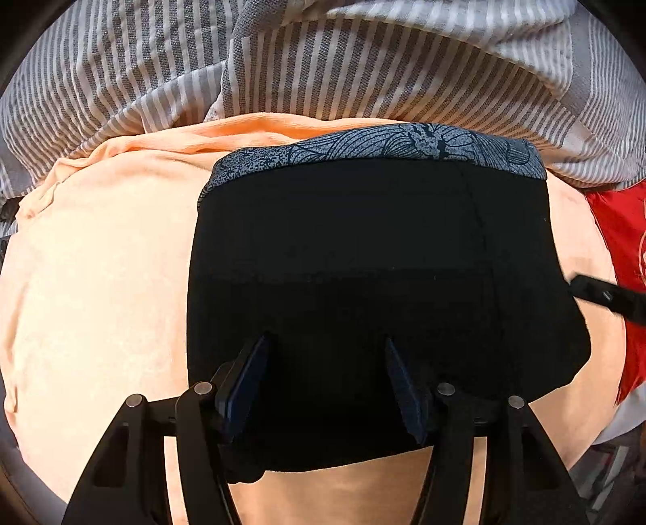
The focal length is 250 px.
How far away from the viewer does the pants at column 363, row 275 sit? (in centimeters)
Close to 12.1 centimeters.

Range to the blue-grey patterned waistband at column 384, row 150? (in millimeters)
Around 136 millimeters.

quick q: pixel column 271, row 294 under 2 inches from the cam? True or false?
false

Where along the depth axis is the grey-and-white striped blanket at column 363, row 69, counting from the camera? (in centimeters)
Its depth is about 16.2 centimeters.

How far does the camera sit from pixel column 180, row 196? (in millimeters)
Its depth is about 186 millimeters.

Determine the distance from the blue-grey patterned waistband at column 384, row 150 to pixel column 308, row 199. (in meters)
Approximately 0.056 meters.

